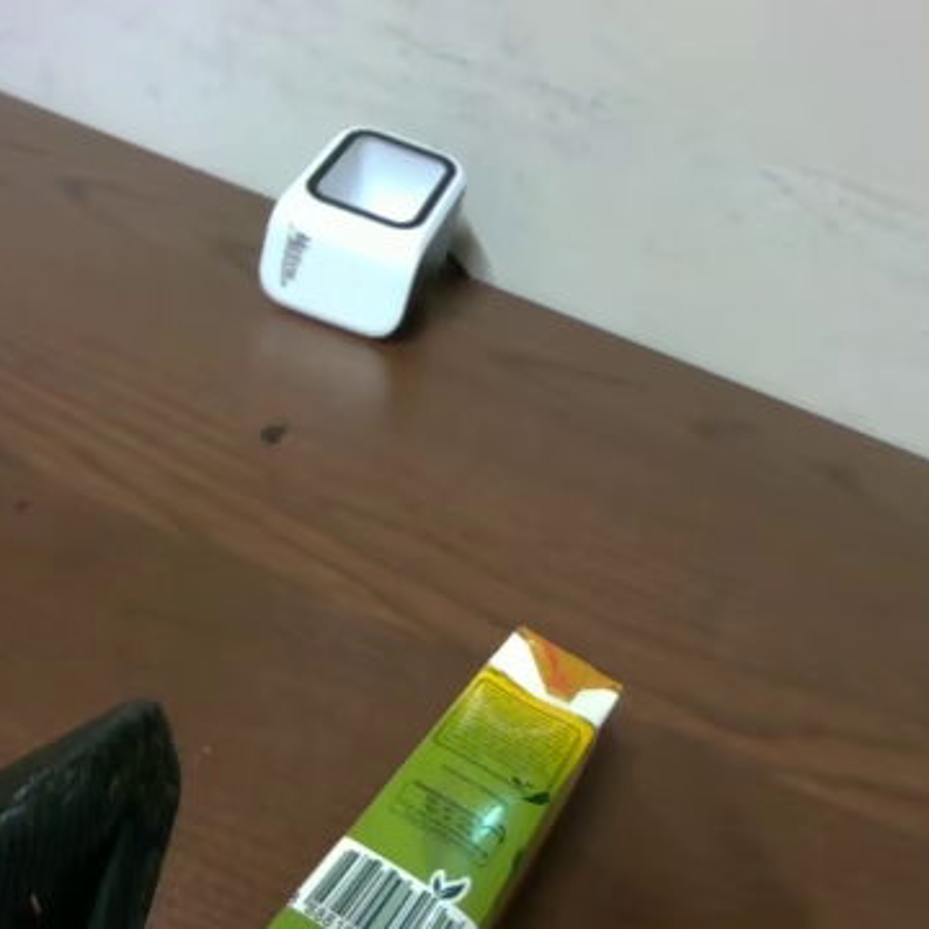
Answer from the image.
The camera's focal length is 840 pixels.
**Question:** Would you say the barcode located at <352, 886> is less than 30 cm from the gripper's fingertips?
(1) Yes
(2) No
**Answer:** 1

